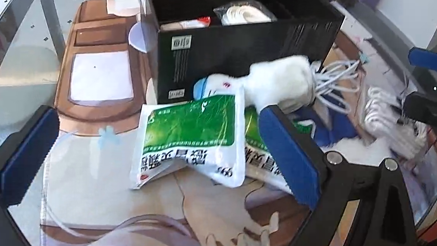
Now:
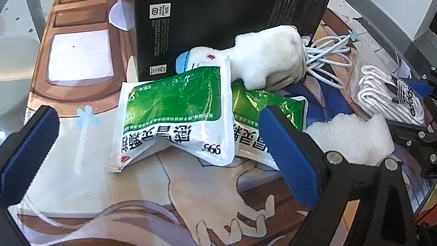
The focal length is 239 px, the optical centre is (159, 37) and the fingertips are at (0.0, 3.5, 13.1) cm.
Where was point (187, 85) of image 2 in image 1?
[203, 112]
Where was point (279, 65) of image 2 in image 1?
[289, 93]
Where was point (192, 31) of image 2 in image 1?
[210, 59]
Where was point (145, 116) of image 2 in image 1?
[164, 139]
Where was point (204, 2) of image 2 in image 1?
[222, 34]
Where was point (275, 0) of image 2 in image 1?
[289, 29]
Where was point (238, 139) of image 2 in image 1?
[248, 161]
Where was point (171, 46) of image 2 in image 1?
[189, 72]
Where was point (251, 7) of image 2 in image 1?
[266, 36]
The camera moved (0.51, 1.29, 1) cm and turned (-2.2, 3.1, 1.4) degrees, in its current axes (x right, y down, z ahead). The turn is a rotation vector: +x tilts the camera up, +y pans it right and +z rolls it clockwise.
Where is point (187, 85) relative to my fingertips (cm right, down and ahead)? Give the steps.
Same point in image 1: (203, 112)
Lens distortion: small
Without the rotation = (203, 112) rotated by (2.2, -3.1, -1.4) degrees = (191, 101)
Disparity in y = 101 - 85 = 16 px
Pixels from centre = 101 - 37 = 64 px
Depth = (focal length * move down - pixels from centre * move ahead) / disparity = (239 * 1.29 - 64 * 1) / 16 = (308.31 - 64) / 16 = 244.31 / 16 = 15.3 cm
Right of the camera = (x - centre x) * depth / focal length = (187 - 159) * 15.3 / 239 = 1.8 cm
Down from the camera = (y - centre y) * depth / focal length = (85 - 37) * 15.3 / 239 = 3.1 cm
Offset = (right, down, depth) - fingertips = (1.8, 3.1, 15.3) - (0.0, 3.5, 13.1) = (1.8, -0.4, 2.2) cm
Between the fingers? no
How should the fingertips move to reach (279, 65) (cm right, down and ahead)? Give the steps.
Same point in image 1: (289, 93)
Lens distortion: too large to triangulate
Estimated depth ~ 13.9 cm
Right of the camera ~ 7.7 cm
Down from the camera ~ 1.8 cm
Offset = (right, down, depth) - fingertips = (7.7, 1.8, 13.9) - (0.0, 3.5, 13.1) = (7.7, -1.7, 0.8) cm
Between the fingers? no
